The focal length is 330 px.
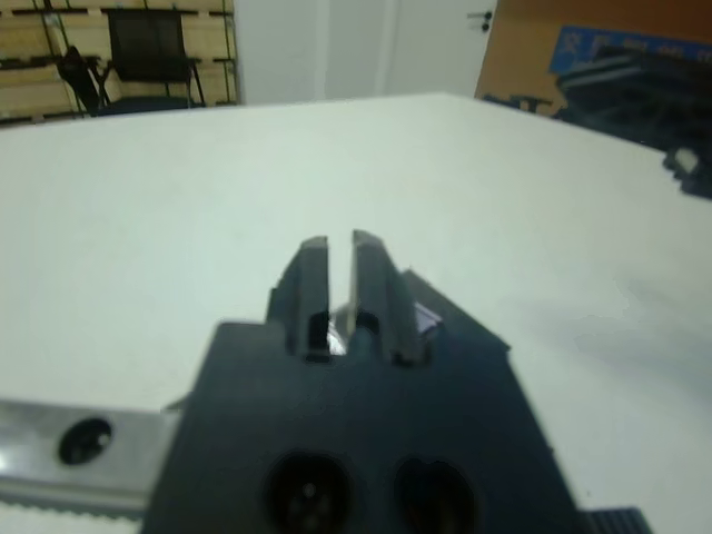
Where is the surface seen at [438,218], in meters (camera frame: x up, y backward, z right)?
(0.045, -0.292, 0.089)

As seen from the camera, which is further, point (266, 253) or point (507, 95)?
point (507, 95)

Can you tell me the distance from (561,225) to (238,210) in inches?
11.31

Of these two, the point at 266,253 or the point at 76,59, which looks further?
the point at 76,59

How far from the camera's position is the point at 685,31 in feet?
3.686

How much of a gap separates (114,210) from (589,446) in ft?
1.114

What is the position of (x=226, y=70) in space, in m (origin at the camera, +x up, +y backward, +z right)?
(1.505, -2.480, -0.856)

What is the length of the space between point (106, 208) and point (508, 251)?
1.073 ft

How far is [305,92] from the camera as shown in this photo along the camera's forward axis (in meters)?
2.661

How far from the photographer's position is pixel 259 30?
2.338m

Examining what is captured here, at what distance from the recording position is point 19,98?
214.3cm

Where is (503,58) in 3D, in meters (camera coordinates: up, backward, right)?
(1.154, -1.782, 0.898)

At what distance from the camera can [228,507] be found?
3.6 centimetres

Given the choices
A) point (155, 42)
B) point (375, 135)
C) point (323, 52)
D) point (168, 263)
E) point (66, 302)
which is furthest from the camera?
point (323, 52)

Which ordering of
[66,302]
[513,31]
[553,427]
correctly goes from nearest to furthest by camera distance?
1. [553,427]
2. [66,302]
3. [513,31]

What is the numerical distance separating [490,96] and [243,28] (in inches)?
69.03

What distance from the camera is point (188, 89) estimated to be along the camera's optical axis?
2.326m

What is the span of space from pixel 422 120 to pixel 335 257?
1.578 feet

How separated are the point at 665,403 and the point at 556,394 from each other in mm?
54

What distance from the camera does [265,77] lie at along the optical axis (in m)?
2.504

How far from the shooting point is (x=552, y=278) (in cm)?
22.7

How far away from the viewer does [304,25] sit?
2396 mm

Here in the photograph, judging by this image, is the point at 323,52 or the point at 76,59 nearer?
the point at 76,59
